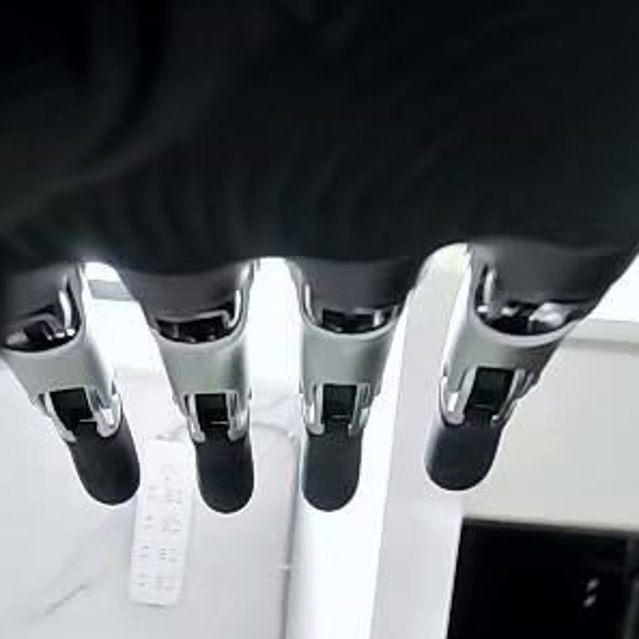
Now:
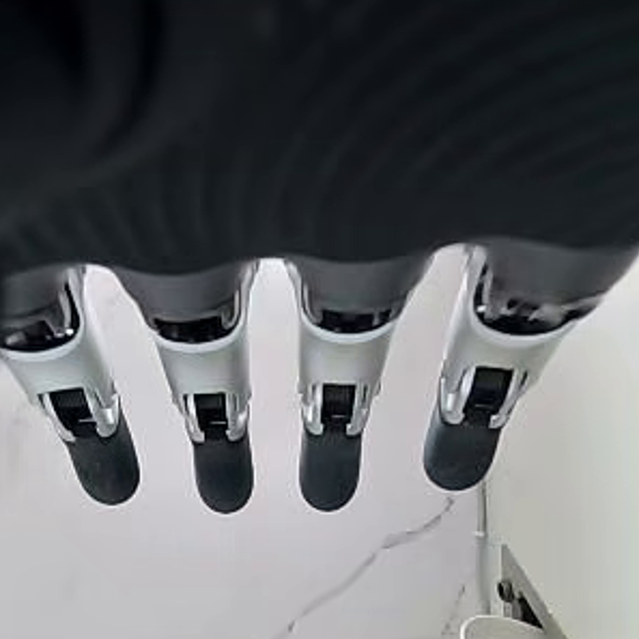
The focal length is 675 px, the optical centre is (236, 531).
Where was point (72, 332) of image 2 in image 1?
on the gripper
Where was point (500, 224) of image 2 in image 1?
on the gripper
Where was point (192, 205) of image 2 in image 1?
on the gripper
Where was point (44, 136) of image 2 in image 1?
on the gripper
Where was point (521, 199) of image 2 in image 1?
on the gripper
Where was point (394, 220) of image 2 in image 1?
on the gripper
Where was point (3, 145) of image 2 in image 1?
on the gripper
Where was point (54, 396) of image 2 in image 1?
on the gripper
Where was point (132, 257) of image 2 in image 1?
on the gripper
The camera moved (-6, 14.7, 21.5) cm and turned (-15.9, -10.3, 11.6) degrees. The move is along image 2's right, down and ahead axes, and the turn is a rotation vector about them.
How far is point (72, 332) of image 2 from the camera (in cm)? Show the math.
Same point in image 1: it moves with the camera, so can't triangulate
Estimated depth ≈ 11.9 cm
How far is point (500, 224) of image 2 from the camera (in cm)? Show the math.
Same point in image 1: it moves with the camera, so can't triangulate
Estimated depth ≈ 6.8 cm
